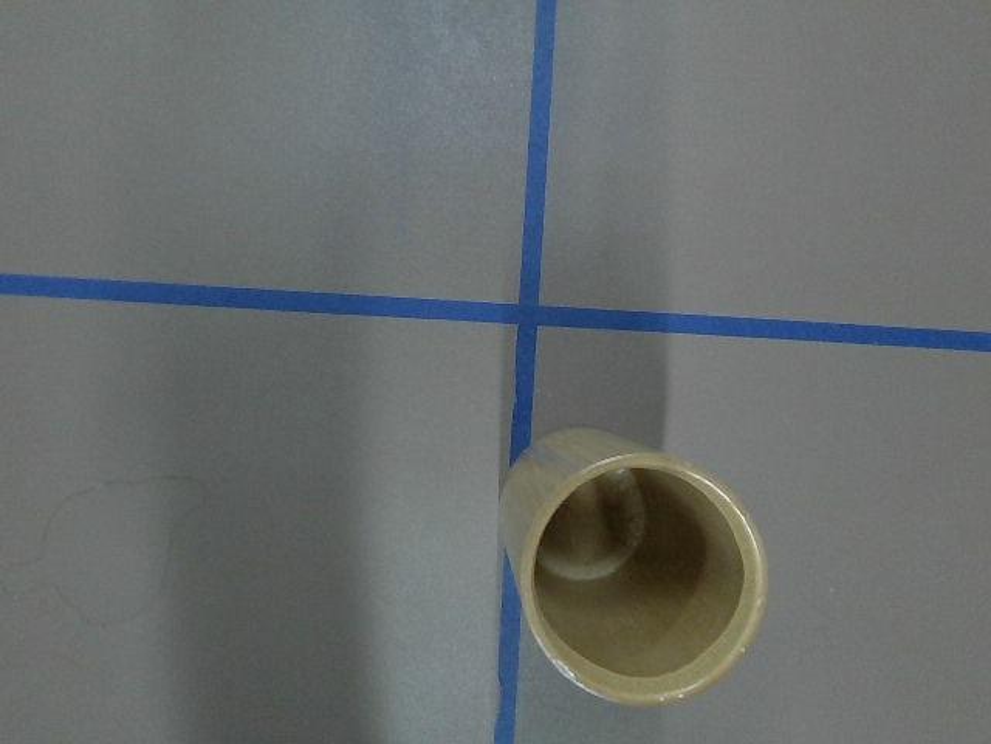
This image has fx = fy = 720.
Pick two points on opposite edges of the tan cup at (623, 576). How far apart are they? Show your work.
True size ~ 7.8 cm
Endpoints: (582, 687), (667, 458)
Size in the image = sqrt((667 - 582)**2 + (687 - 458)**2) = 244 px
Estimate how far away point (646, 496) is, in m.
0.345
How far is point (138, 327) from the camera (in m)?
0.349
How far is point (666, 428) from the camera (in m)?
0.364
